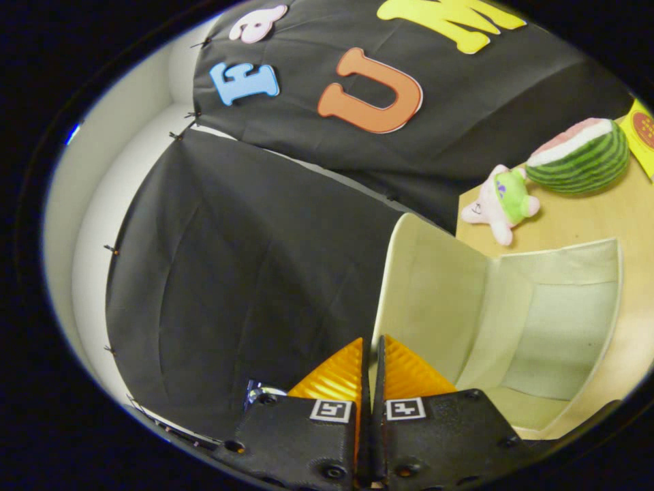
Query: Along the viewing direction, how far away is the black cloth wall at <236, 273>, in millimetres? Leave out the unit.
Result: 762
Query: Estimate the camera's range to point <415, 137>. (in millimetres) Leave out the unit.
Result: 573
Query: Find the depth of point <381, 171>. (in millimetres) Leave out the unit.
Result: 788
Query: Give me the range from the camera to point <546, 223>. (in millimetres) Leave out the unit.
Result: 299
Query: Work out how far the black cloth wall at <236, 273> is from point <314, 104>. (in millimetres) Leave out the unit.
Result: 730
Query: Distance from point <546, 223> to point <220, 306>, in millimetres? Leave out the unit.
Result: 1018
